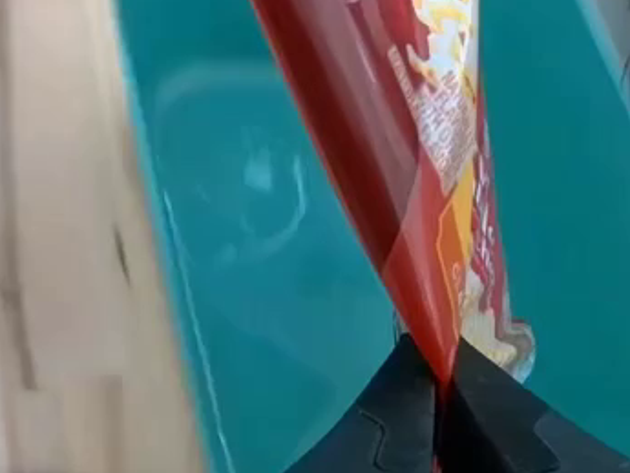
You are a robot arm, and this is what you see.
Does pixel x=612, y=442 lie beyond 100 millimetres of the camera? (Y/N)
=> Y
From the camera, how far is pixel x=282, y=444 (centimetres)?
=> Roughly 24.3 centimetres
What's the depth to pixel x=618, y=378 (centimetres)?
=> Roughly 24.1 centimetres
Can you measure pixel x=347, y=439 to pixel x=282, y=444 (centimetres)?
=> Roughly 18.8 centimetres
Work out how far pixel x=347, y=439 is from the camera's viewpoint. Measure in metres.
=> Roughly 0.066 metres
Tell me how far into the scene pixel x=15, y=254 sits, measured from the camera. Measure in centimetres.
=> Roughly 24.3 centimetres
